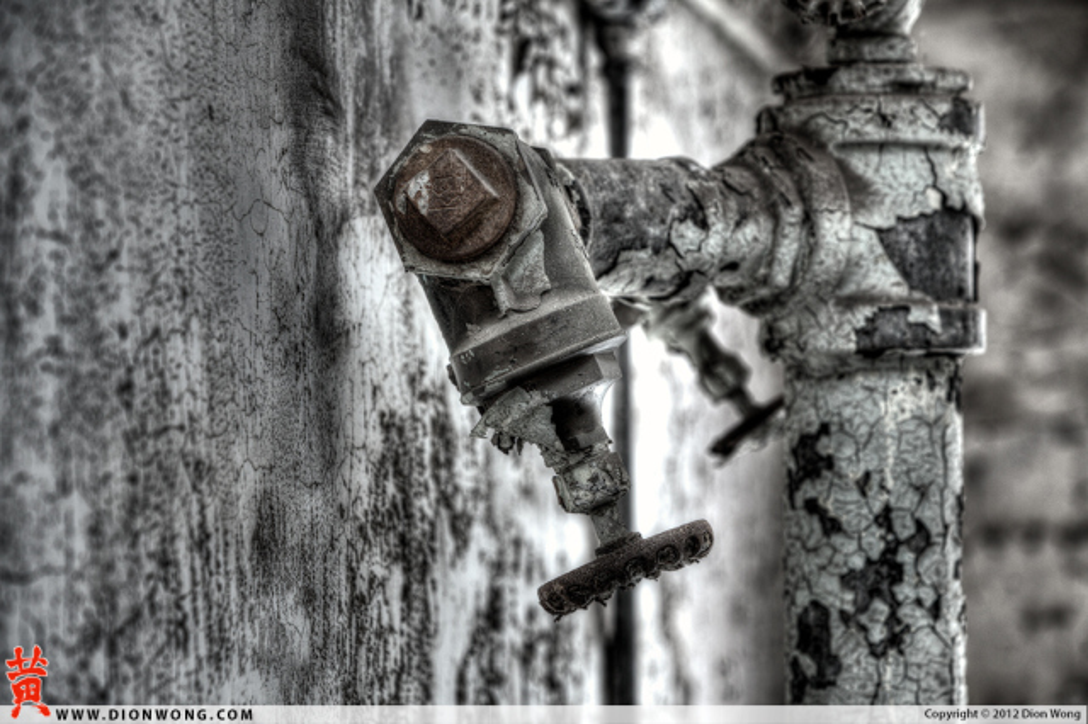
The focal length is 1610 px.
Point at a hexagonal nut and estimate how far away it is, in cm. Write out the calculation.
Location: (461, 199)
Edge pixels: (398, 248), (527, 148)
Size in the image = sqrt((527 - 398)^2 + (248 - 148)^2) = 163 px
Actual size: about 4.9 cm
Depth = focal length * actual size / size in the image = 1610 * 4.9 / 163 = 48.4 cm
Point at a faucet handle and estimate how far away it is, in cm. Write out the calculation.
Location: (626, 566)
Edge pixels: (541, 604), (713, 531)
Size in the image = sqrt((713 - 541)^2 + (604 - 531)^2) = 187 px
Actual size: about 5.7 cm
Depth = focal length * actual size / size in the image = 1610 * 5.7 / 187 = 49.1 cm
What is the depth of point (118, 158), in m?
0.453
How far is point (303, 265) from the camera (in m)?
0.527
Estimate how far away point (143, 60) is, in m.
0.461
